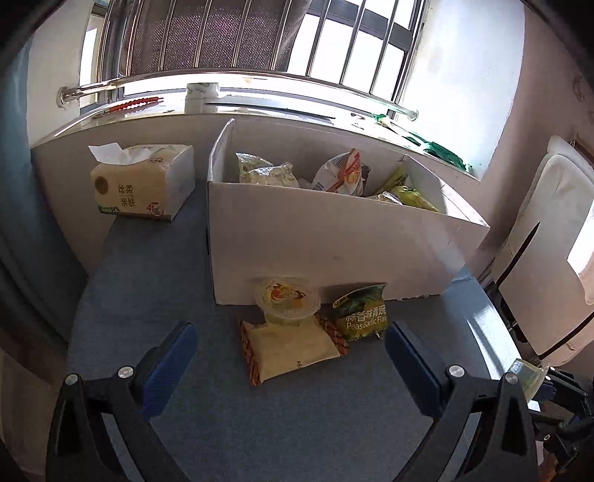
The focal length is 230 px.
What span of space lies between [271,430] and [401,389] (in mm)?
121

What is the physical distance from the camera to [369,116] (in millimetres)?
837

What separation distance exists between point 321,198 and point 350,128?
342mm

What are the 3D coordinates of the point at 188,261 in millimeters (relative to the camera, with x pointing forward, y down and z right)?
(226, 5, -111)

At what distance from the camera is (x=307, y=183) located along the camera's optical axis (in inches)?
11.78

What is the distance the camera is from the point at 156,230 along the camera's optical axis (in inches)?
9.80

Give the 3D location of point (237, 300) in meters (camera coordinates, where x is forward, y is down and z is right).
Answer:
(0.197, 0.038, -0.049)

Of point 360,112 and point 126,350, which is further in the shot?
point 360,112

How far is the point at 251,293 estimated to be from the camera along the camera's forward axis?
0.193m

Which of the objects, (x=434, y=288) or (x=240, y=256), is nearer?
(x=240, y=256)

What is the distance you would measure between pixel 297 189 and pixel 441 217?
12.8 centimetres

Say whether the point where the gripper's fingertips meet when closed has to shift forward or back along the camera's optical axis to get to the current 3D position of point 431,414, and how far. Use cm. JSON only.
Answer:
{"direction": "back", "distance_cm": 7.4}

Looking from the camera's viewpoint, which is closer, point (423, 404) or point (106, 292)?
point (423, 404)

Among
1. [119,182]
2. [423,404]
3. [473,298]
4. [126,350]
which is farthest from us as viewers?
[473,298]

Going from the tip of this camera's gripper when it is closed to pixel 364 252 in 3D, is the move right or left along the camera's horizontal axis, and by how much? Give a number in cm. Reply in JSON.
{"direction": "right", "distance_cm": 5.8}

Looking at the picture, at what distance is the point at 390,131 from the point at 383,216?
0.632 meters

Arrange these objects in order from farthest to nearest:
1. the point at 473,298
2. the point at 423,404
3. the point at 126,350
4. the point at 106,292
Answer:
1. the point at 473,298
2. the point at 106,292
3. the point at 126,350
4. the point at 423,404

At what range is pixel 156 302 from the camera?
18.3 centimetres

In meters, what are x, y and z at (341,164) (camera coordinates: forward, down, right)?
(0.208, -0.092, 0.048)

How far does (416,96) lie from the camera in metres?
0.691

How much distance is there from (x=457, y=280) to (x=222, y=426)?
0.372 m

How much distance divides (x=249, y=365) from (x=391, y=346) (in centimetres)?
10.4

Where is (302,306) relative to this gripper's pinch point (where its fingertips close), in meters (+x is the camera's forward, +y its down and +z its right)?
(0.029, 0.000, 0.007)

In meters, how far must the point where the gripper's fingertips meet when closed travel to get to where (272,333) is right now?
0.048

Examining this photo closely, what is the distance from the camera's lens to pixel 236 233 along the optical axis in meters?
0.144

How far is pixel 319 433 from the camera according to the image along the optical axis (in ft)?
0.432

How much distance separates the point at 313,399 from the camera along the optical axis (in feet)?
0.499
